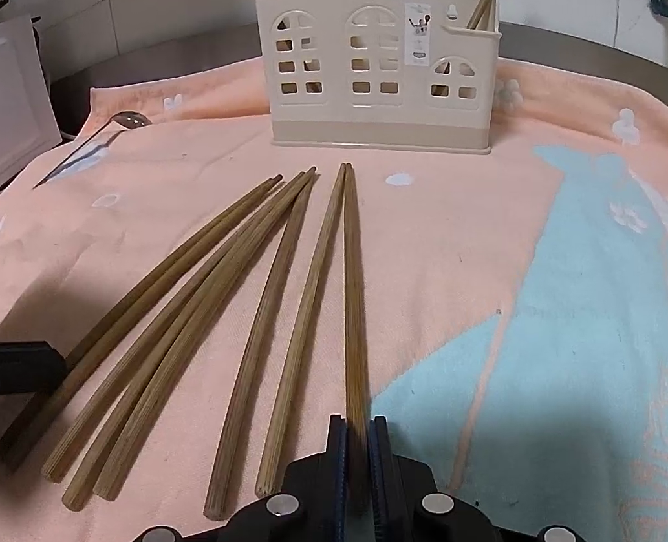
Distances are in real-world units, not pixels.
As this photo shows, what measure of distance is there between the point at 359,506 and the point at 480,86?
0.983ft

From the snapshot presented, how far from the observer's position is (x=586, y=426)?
114 mm

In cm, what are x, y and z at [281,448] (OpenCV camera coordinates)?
(-1.8, 5.7, 11.9)

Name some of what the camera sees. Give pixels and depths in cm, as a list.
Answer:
- cream holder [379, 77]: 28.7 cm
- peach towel [482, 250]: 20.0 cm

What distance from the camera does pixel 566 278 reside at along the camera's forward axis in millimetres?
179

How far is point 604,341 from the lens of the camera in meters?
0.14

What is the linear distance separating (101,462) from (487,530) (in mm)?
130

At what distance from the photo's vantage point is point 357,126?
1.039 ft

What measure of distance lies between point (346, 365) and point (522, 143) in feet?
1.01

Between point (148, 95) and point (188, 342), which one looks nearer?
point (188, 342)

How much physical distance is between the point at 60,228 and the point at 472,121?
13.49 inches

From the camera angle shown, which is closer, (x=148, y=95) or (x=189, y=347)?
(x=189, y=347)

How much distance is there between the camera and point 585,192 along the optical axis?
0.26 meters

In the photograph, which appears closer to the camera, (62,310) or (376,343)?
(376,343)

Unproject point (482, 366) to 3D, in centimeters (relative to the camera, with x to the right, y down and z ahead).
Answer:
(5.7, 3.5, 14.1)

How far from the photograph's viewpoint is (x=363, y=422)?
124 millimetres

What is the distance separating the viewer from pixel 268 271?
0.20 m

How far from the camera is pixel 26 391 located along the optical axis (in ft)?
0.41
